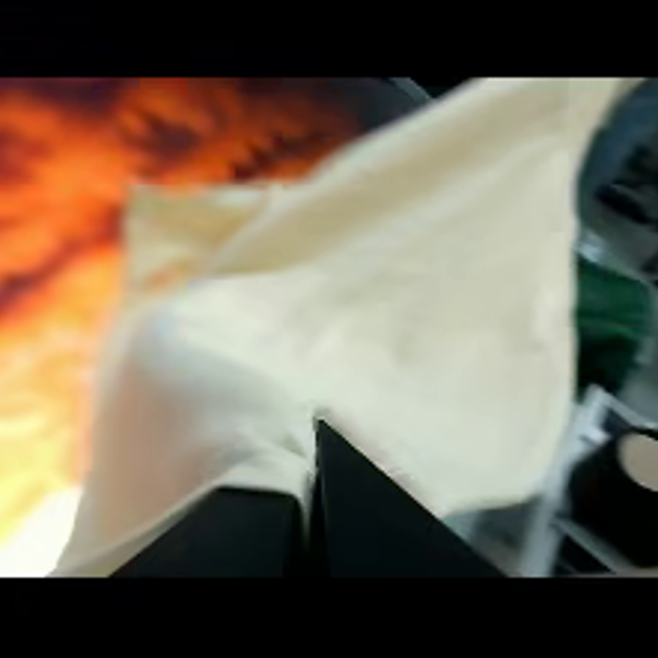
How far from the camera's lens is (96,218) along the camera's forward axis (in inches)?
28.74

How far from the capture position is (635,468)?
0.723 metres

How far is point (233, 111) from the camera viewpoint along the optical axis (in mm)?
918

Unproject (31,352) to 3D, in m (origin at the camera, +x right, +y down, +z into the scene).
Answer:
(-0.268, 0.021, 0.636)

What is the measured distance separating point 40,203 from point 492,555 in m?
0.578

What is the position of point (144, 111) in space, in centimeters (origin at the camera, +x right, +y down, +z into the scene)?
(-21.9, -25.8, 84.5)

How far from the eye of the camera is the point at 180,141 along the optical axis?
33.22 inches

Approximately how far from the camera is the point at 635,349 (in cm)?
95.9

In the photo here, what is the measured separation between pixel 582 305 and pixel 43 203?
0.683 meters

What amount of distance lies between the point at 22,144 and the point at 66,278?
16.6cm

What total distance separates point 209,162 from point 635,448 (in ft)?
1.851

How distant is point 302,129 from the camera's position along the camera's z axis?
0.965m

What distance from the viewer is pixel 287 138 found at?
94.1cm

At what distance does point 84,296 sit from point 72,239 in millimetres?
64

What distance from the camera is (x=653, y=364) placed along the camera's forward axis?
1.021 m

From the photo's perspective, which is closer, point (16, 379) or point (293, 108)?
point (16, 379)

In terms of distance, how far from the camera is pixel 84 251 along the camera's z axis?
0.705 meters

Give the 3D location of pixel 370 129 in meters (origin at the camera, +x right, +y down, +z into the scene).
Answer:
(0.061, -0.291, 1.049)

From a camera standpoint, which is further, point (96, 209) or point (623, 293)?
point (623, 293)

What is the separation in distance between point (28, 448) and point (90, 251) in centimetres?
21.1
